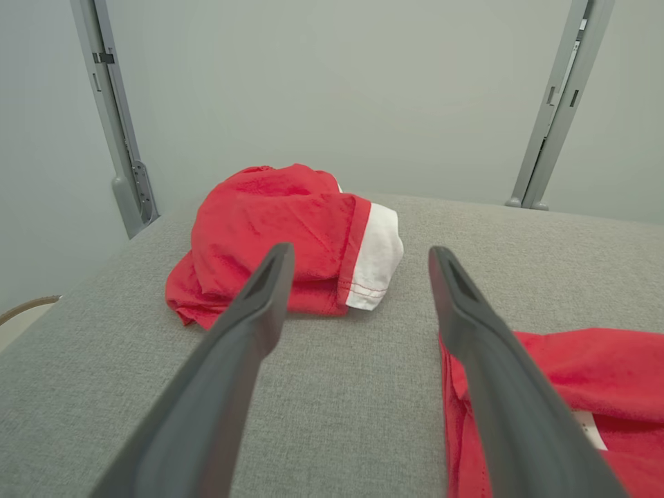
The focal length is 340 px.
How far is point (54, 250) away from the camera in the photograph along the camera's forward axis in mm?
641

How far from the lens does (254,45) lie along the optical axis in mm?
717

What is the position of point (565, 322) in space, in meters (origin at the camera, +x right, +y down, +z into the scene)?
(0.193, 0.061, 0.268)

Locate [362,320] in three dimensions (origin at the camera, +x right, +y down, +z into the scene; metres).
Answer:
(0.024, 0.056, 0.268)

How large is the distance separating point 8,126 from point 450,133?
0.82m

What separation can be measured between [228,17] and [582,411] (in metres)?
0.86

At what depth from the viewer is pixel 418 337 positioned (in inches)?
10.05

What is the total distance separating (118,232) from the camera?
80.7cm

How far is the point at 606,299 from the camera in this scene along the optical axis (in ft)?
0.96

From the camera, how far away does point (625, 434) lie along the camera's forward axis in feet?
0.63

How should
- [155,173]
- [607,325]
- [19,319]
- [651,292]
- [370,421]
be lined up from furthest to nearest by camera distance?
[155,173] > [19,319] > [651,292] > [607,325] > [370,421]

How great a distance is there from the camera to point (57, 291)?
0.66 m

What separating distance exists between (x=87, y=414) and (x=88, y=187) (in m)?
0.65

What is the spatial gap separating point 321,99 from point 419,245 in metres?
0.54

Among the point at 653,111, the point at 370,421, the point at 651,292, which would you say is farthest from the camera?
the point at 653,111

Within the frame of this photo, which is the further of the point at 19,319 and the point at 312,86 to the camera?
the point at 312,86

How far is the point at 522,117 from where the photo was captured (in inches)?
28.00

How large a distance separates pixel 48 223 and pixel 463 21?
0.88 m

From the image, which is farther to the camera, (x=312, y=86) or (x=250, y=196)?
(x=312, y=86)

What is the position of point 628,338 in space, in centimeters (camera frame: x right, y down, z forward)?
(21.7, 6.6, 23.1)

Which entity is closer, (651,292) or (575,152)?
(651,292)

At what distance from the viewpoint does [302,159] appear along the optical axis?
0.84 m

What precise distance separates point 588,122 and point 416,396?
78.7 centimetres
